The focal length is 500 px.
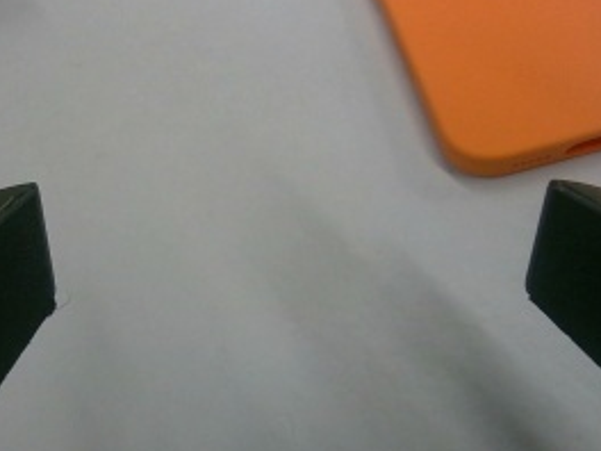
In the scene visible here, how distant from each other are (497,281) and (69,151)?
163 millimetres

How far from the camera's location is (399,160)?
0.162m

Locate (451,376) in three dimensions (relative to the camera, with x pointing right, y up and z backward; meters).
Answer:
(0.038, -0.038, -0.131)

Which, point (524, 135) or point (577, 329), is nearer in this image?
point (577, 329)

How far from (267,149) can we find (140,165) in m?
0.050

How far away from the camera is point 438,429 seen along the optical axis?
12.6 cm

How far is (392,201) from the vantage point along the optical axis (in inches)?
6.15

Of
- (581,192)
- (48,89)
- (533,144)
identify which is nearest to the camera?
(581,192)

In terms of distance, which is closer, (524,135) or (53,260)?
(524,135)

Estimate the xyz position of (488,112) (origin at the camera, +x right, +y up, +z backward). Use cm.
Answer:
(5.6, 3.4, -15.4)

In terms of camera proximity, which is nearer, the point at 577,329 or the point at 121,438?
the point at 577,329

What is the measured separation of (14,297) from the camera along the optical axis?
0.074 meters

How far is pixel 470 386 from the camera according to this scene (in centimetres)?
12.9

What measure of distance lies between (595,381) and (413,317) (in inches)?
1.71

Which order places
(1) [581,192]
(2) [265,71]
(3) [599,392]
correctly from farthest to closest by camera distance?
1. (2) [265,71]
2. (3) [599,392]
3. (1) [581,192]

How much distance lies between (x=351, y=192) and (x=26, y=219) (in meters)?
0.103

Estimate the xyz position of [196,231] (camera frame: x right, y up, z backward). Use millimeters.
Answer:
(-35, -2, -165)

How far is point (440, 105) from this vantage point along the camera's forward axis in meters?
0.158

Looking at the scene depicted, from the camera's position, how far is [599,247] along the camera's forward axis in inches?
3.17

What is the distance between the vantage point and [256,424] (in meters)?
0.133

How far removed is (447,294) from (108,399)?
0.336 ft

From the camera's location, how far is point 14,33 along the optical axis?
0.238 meters

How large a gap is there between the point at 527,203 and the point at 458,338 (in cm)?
4.5
